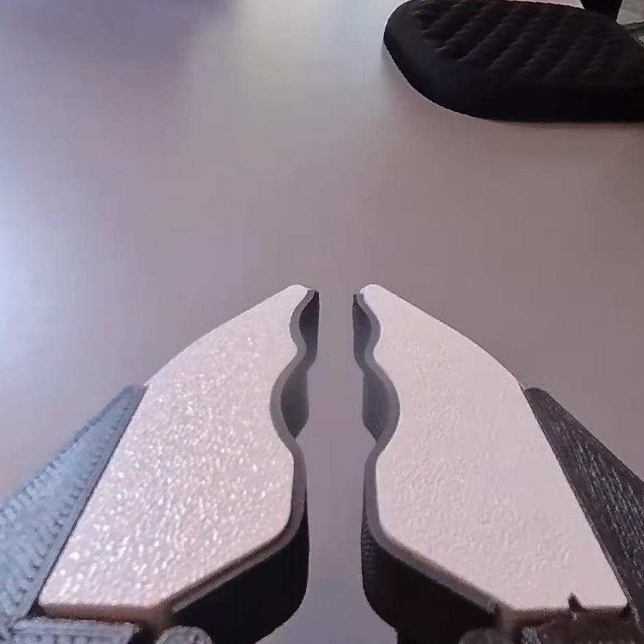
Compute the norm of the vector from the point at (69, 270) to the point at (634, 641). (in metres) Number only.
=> 0.209
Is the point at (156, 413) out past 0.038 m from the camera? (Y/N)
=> Y
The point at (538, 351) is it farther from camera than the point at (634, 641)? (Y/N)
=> Y
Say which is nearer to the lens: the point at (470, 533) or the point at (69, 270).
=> point at (470, 533)
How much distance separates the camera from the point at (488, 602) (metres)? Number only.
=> 0.063
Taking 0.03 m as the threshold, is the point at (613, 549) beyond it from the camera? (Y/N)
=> Y
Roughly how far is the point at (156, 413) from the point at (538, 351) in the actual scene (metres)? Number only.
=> 0.171
